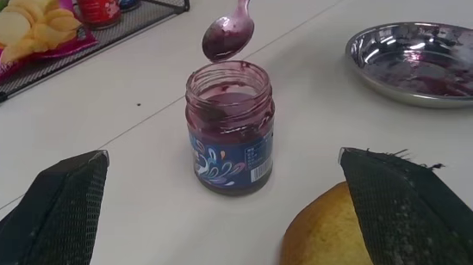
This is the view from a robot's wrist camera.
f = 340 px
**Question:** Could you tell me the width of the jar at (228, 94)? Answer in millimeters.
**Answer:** roughly 51 mm

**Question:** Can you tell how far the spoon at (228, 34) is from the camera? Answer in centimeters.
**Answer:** roughly 20.3 cm

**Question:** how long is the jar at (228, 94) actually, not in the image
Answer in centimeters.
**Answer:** roughly 8.9 cm

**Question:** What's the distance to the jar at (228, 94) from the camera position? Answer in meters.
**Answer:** roughly 0.220 m

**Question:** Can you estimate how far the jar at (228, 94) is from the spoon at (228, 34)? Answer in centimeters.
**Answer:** roughly 3.8 cm

